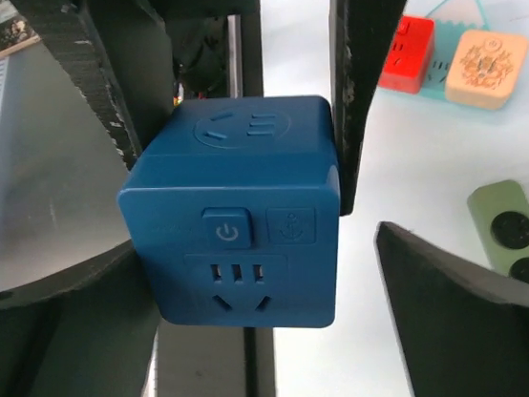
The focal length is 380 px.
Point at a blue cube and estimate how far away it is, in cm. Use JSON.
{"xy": [232, 212], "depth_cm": 10.5}
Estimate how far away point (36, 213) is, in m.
0.617
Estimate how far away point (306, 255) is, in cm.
11.3
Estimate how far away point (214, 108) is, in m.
0.142
